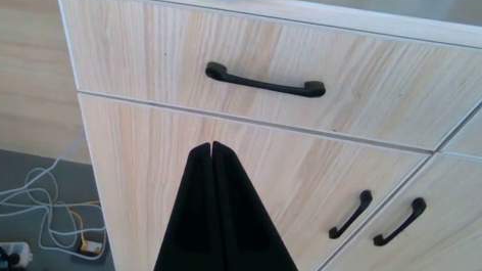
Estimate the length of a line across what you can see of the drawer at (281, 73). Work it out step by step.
Actual size ~ 41.0 cm
Endpoints: (70, 41), (476, 103)
Size in the image = sqrt((476 - 70)**2 + (103 - 41)**2) = 411 px
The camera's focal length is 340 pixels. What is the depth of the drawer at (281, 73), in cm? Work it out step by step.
Depth = focal length * actual size / size in the image = 340 * 41.0 / 411 = 33.9 cm
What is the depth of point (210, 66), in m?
0.344
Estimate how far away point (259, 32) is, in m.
0.315
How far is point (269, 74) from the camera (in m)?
0.345
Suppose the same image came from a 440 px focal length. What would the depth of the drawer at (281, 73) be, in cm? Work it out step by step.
Depth = focal length * actual size / size in the image = 440 * 41.0 / 411 = 43.9 cm
